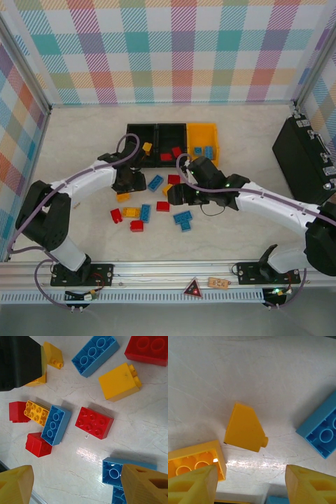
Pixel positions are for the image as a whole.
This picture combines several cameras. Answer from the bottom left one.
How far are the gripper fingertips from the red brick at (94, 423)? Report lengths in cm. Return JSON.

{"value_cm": 11.1}

